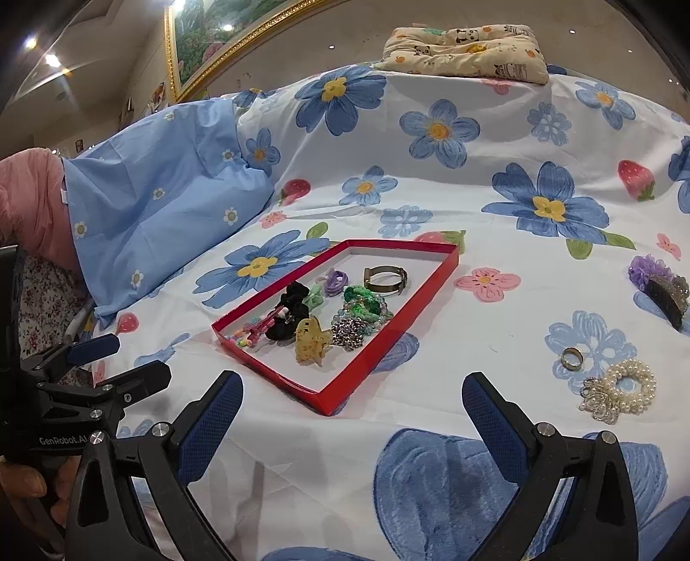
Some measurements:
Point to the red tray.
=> (388, 340)
